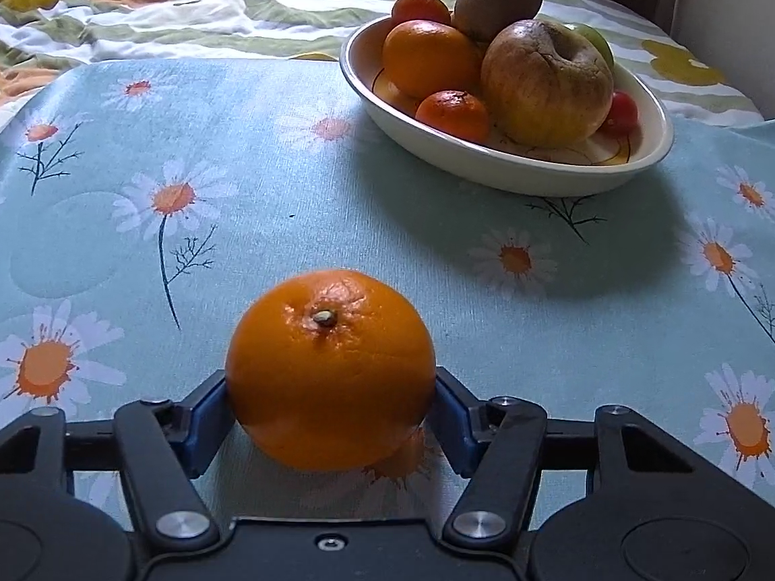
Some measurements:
**Question:** Where should a robot be, left or right of the white bowl at (513, 168), to pull it away from the side edge of the picture it's nearest?
**Answer:** Left

**Question:** Mirror this picture across its horizontal midline: is the white bowl at (513, 168) now left or right of centre?
**Answer:** Right

